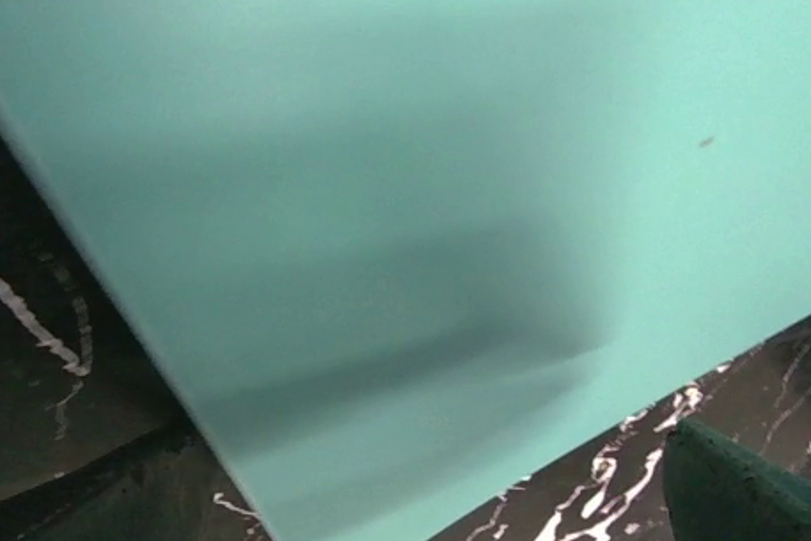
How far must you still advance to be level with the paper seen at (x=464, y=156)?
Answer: About 1.7 cm.
